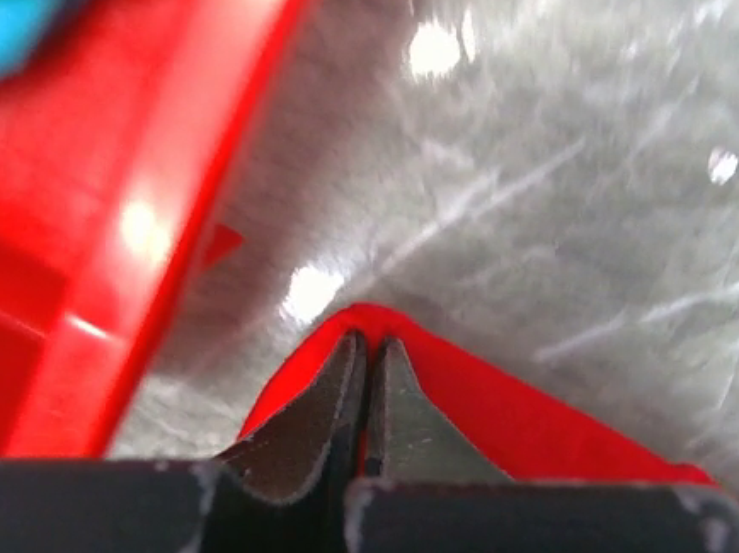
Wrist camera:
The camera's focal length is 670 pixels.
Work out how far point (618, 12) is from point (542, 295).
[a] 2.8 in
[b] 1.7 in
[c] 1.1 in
a
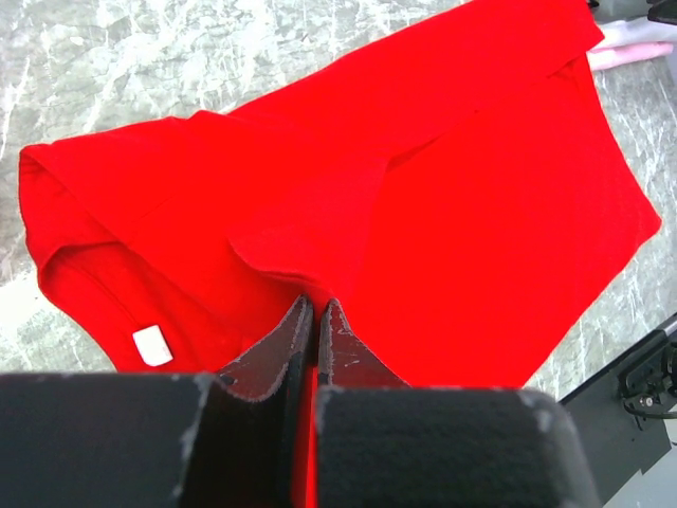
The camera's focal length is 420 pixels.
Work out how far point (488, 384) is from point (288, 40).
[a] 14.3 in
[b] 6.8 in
a
